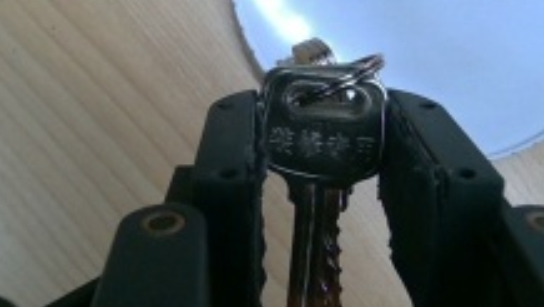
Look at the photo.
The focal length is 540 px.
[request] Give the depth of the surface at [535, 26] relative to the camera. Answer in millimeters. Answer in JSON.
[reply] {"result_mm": 218}
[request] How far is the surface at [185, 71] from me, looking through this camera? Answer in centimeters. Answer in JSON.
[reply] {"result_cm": 22.4}
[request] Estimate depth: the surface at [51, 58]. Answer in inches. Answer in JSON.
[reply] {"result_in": 8.8}
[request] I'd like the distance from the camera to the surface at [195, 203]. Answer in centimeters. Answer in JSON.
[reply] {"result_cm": 7.7}
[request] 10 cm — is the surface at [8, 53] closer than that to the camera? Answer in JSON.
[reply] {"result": false}
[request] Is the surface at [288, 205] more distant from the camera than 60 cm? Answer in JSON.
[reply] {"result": false}
